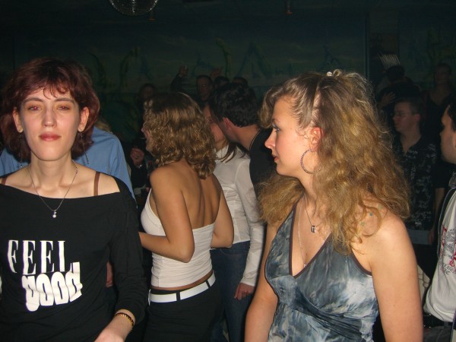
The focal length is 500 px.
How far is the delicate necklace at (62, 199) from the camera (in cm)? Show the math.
Edges: (73, 162), (53, 218)
True span: about 14.1 cm
Span in pixels = sqrt((73 - 53)^2 + (218 - 162)^2) = 59 px
Depth = focal length * true span / span in pixels = 500 * 14.1 / 59 = 119.5 cm
